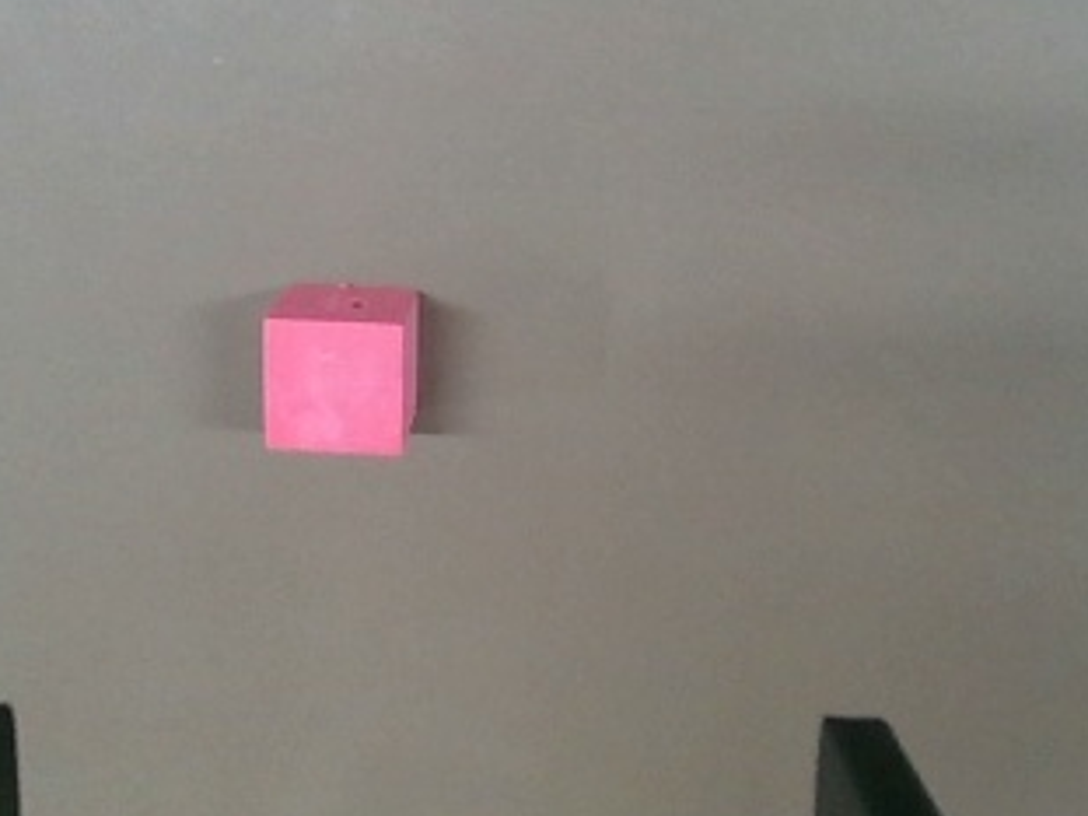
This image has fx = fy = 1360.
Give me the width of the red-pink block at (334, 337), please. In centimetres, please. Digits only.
6.4

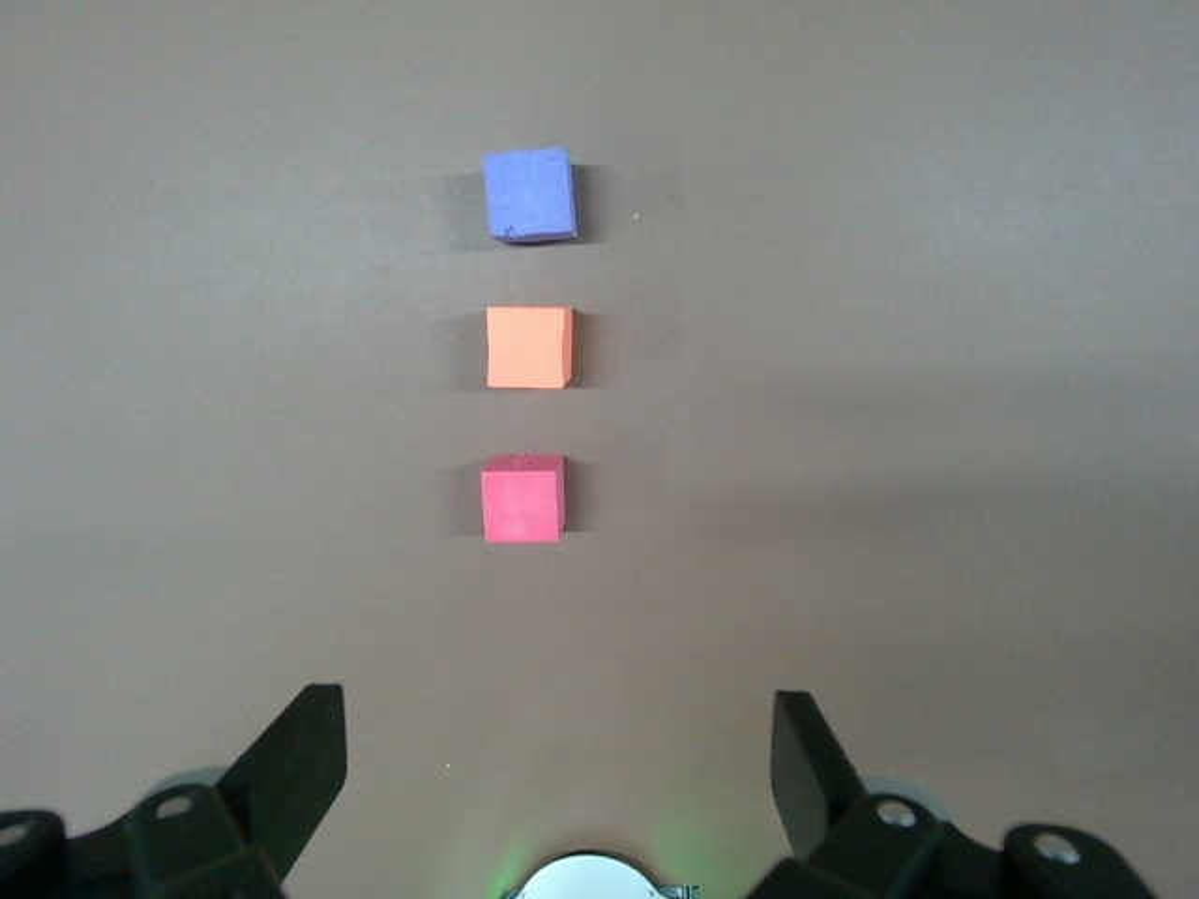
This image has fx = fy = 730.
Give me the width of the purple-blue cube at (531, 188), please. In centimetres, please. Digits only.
6.2

